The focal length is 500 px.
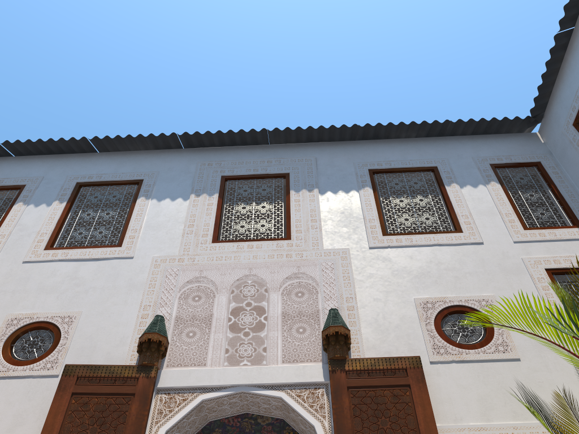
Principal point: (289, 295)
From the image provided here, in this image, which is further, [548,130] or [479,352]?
[548,130]

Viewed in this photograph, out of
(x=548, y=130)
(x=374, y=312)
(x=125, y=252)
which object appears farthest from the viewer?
(x=548, y=130)

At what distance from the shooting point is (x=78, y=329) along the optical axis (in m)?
3.46

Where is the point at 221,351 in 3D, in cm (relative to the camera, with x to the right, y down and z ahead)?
(-45, 37, 327)

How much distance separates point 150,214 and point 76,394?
1.89 m

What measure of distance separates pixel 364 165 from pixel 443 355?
2.25 metres

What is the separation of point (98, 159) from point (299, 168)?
2.06 metres

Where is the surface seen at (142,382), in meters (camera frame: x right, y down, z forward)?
(-0.91, 0.54, 3.05)

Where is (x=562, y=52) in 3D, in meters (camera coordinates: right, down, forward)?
(2.45, -2.18, 4.45)

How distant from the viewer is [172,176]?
4731 mm

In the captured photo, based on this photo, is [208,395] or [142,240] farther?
[142,240]

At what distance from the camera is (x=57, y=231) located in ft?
13.9

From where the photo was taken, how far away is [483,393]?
117 inches

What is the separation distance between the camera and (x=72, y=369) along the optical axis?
3090mm

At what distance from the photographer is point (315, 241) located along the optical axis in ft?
13.1

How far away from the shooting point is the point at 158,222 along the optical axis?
13.9 feet

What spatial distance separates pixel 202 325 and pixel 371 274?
4.27 ft

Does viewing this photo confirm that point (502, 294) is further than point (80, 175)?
No

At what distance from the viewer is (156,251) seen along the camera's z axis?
13.1 ft

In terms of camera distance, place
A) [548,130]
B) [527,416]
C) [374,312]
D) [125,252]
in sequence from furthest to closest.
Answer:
[548,130] → [125,252] → [374,312] → [527,416]

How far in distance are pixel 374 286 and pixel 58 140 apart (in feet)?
11.6

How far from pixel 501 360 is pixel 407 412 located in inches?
30.4

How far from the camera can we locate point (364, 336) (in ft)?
10.9
